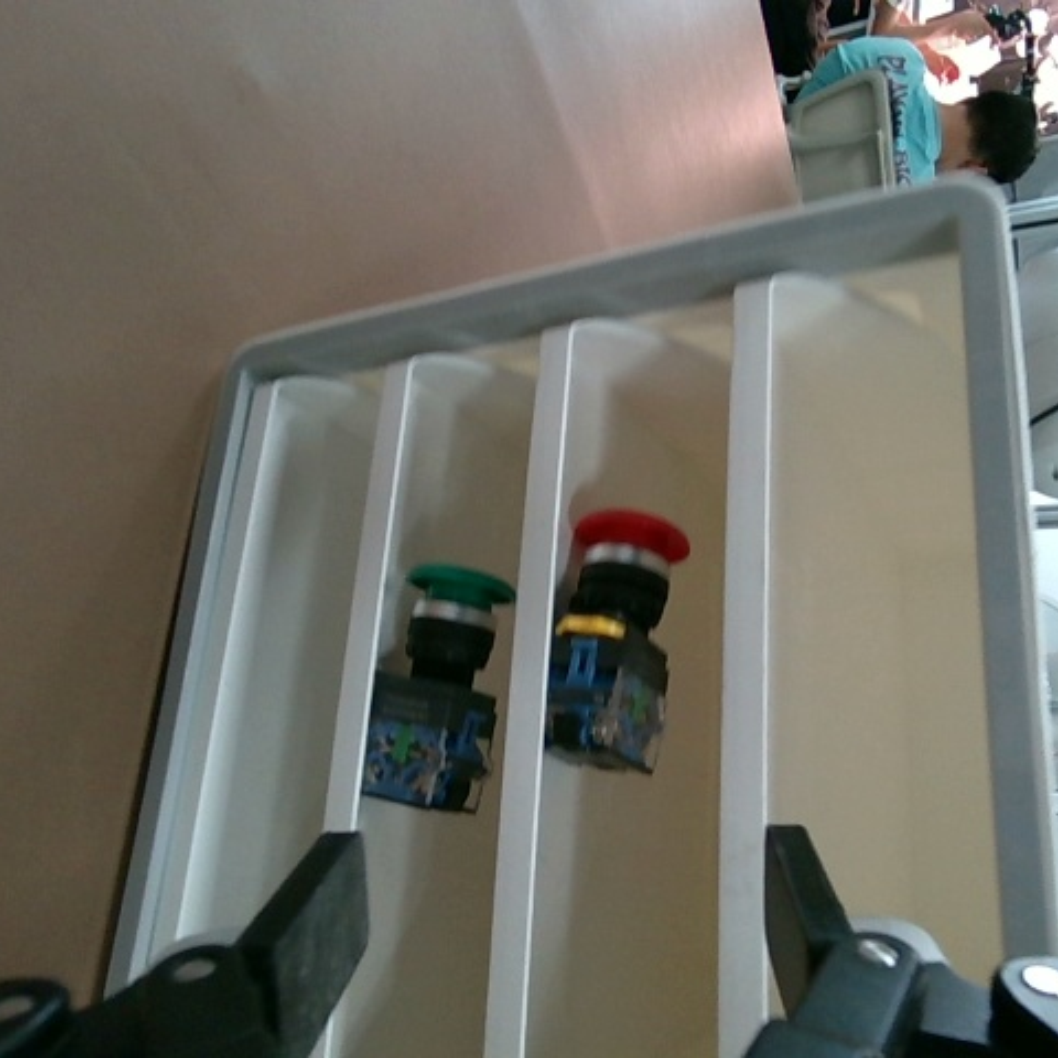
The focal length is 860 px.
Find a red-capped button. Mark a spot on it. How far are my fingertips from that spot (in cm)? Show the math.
Where the fingertips would meet: pixel (568, 861), depth ≈ 16.4 cm
Red-capped button: pixel (642, 530), depth ≈ 27.0 cm
Forward = object depth - fingertip depth = 27.0 - 16.4 = 10.6 cm
Right of the fingertips ≈ 1.7 cm
Down from the fingertips ≈ -6.5 cm
Straight-line distance = sqrt(forward^2 + right^2 + down^2) = sqrt(10.6^2 + 1.7^2 + (-6.5)^2) = 12.5 cm
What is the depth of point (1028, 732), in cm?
18.6
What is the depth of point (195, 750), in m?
0.30
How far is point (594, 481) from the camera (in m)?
0.29
